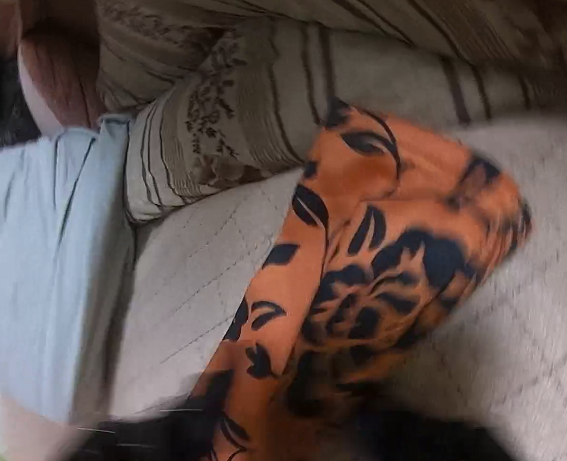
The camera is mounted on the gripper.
The estimated depth of the surface at (138,137) from the camera is 27.3 centimeters.
The estimated depth of the surface at (76,184) from the camera is 25.9 centimeters.
The estimated depth of the surface at (65,106) from the camera is 30.9 centimeters.
The camera sees the surface at (236,202) at a depth of 21.7 centimeters.
